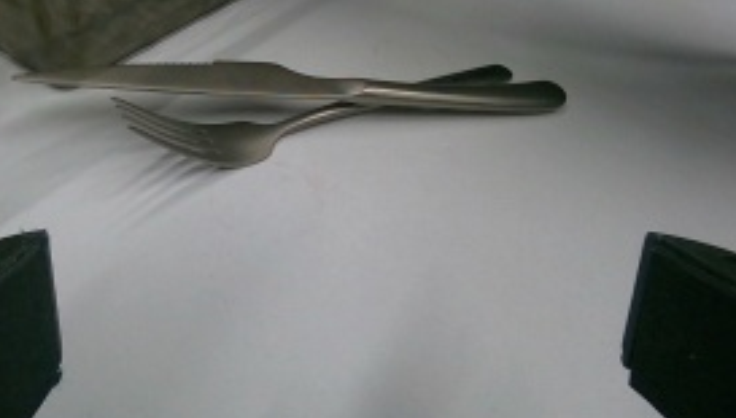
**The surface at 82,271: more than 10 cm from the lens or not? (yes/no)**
Yes

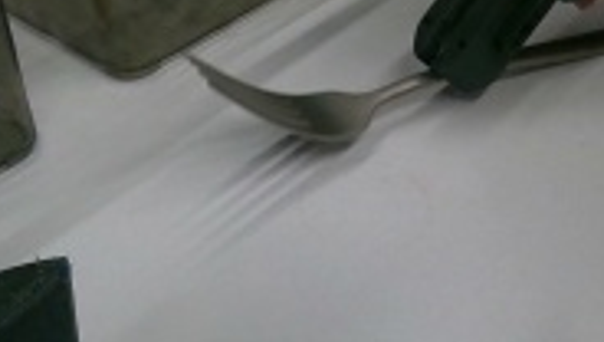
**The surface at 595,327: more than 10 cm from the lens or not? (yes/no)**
Yes

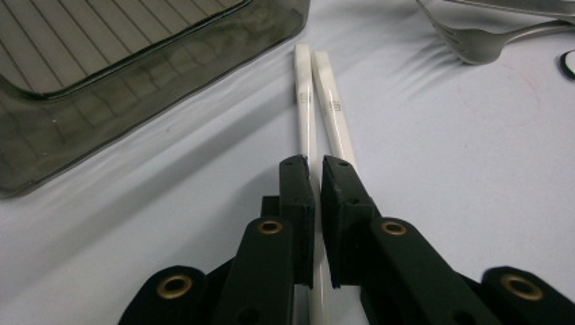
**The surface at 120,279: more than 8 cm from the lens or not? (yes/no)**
Yes

